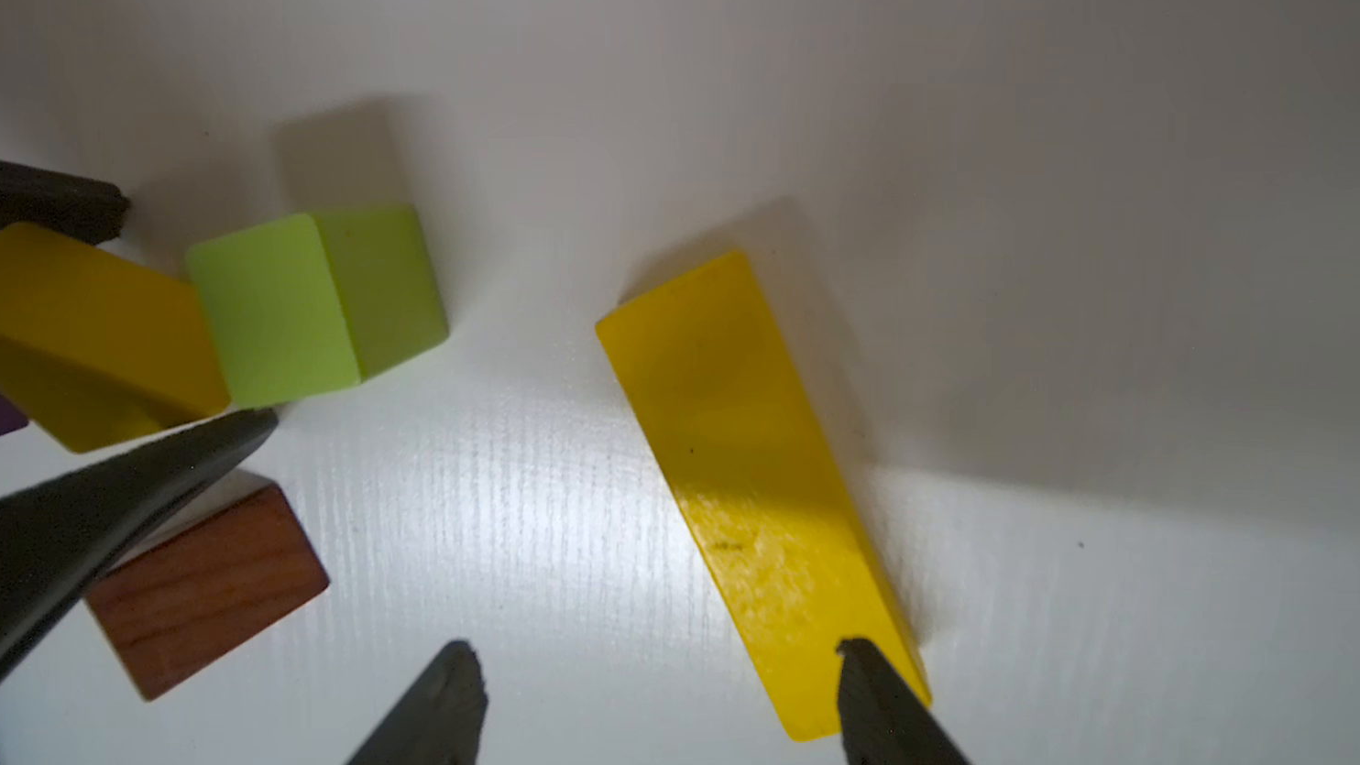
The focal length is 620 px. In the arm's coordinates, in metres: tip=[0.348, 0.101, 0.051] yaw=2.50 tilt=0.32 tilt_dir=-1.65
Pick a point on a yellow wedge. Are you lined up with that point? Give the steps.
Yellow wedge: pixel (754, 475)
Going straight down, the gripper lands at: (686, 531)
Error right in the picture ~ 0.015 m
Error up in the picture ~ 0.022 m
Picture right, in the arm's axes = (cos(yaw), sin(yaw)) = (cos(2.50), sin(2.50)) = (-0.801, 0.598)
Picture up, in the arm's axes = (-sin(yaw), cos(yaw)) = (-0.598, -0.801)
Move = error right * picture right + error up * picture up = 0.015 * (-0.801, 0.598) + 0.022 * (-0.598, -0.801) = (-0.025, -0.009) m
New position = tip + move = (0.348, 0.101) + (-0.025, -0.009) = (0.323, 0.092) m
Length of the move = sqrt((-0.025)**2 + (-0.009)**2) = 0.027 m
Lined up (within 0.02 m)? 0.027 >= 0.02, so no
